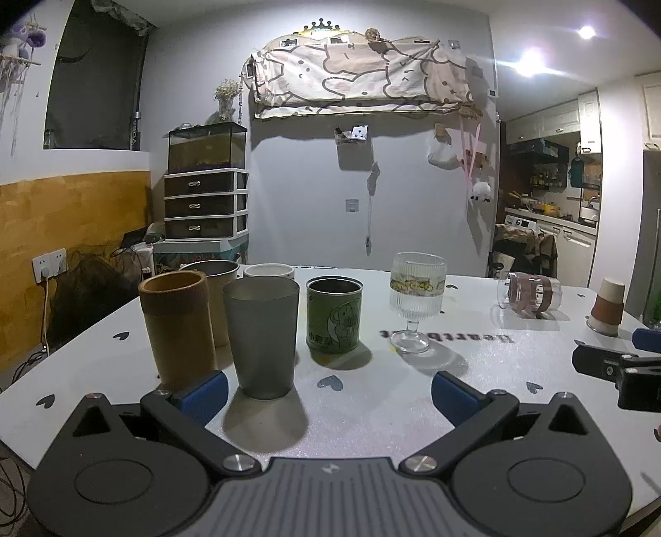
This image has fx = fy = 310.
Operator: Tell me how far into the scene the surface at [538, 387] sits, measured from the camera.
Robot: ~306 mm.
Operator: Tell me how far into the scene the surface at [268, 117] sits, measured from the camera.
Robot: ~1123 mm.
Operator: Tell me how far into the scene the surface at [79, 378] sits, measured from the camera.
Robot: ~286 mm.
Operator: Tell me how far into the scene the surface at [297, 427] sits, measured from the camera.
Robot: ~262 mm.
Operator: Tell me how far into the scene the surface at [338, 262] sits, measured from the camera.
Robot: ~1363 mm.
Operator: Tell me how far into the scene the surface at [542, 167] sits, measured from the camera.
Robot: ~2571 mm.
